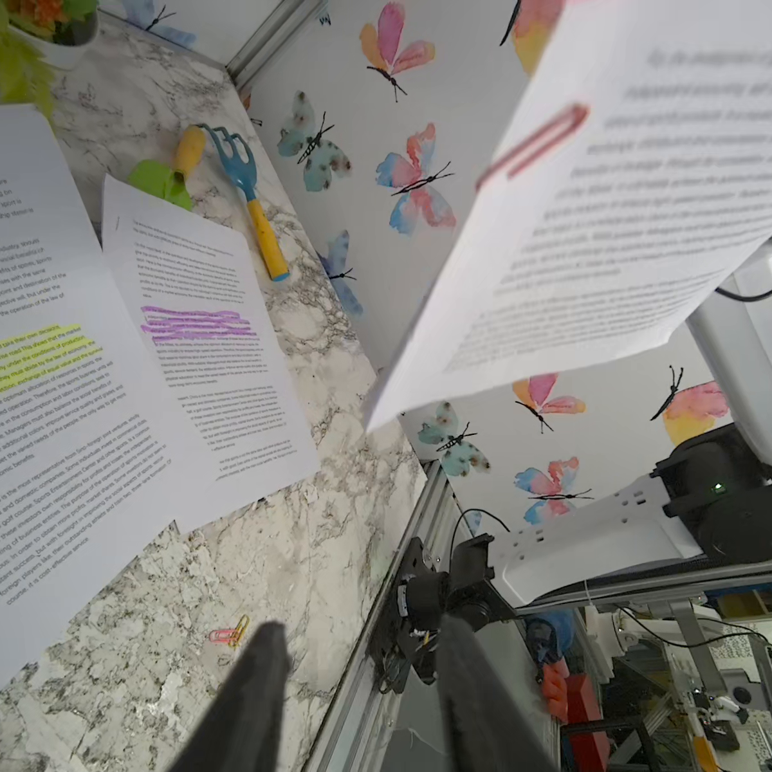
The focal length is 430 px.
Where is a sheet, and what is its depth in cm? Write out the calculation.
Position in the image: (183, 269)
Edge pixels: (169, 203), (251, 502)
Apparent size = sqrt((251 - 169)^2 + (502 - 203)^2) = 310 px
Actual size ≈ 30.1 cm
Distance from the camera = focal length * actual size / apparent size = 430 * 30.1 / 310 = 41.8 cm
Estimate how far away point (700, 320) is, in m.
0.302
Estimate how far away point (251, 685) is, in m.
0.070
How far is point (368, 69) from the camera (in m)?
0.690
